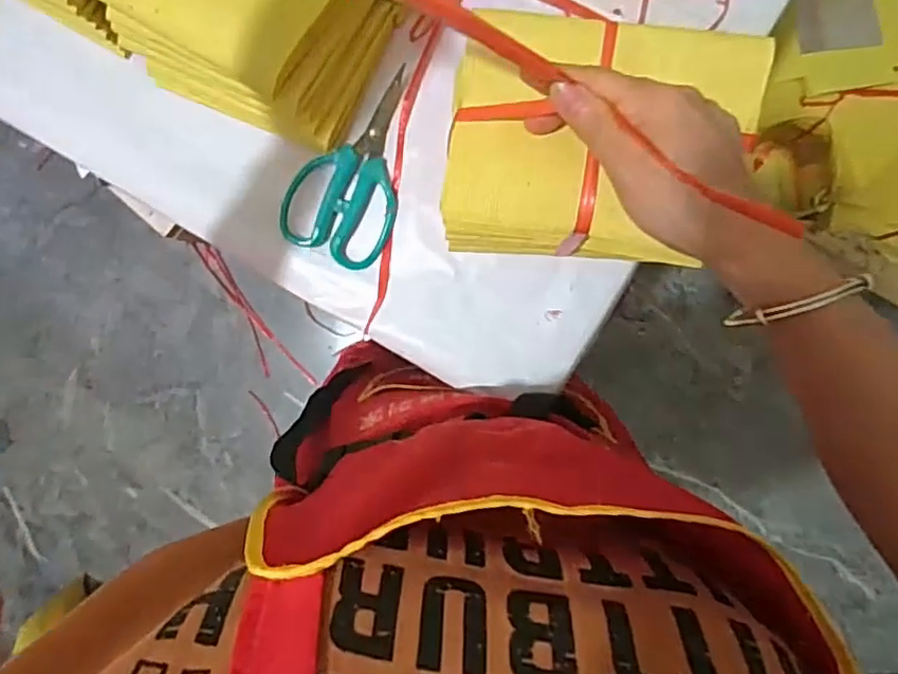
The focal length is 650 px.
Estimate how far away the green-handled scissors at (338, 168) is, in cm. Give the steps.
Edges: (403, 64), (320, 249)
True span across the line of sight ≈ 15.3 cm
Span in the image = √((403 − 320)² + (249 − 64)²) = 203 px
Depth = focal length × true span / span in the image = 650 × 15.3 / 203 = 49.0 cm
